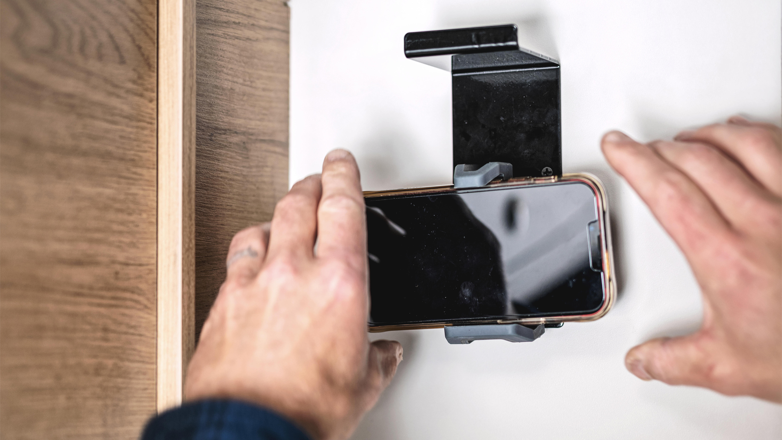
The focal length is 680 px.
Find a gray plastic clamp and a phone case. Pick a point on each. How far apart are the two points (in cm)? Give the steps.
Gray plastic clamp: pixel (493, 333), depth ≈ 36.8 cm
Phone case: pixel (530, 182), depth ≈ 37.2 cm
Gap in the image plane ≈ 8.4 cm
Depth gap = 37.2 − 36.8 = 0.4 cm
Total distance = √(gap in the image plane² + depth gap²) = √(8.4² + 0.4²) = 8.4 cm
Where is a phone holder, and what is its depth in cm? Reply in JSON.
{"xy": [496, 123], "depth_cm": 40.3}
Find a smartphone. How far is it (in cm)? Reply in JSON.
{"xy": [490, 254], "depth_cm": 37.5}
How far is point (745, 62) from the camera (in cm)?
36.8
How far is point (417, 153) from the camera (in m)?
0.435
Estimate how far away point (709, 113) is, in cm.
37.4
